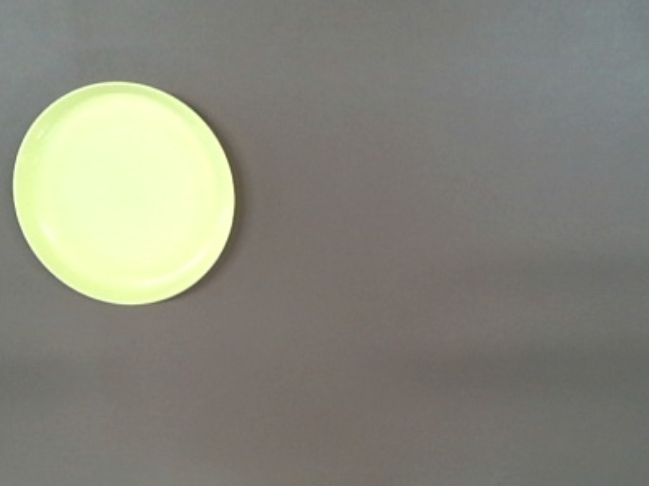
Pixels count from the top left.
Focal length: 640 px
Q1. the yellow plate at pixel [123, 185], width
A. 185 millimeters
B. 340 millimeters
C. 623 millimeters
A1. A. 185 millimeters

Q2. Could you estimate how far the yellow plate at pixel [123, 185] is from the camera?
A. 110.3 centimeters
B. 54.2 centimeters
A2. B. 54.2 centimeters

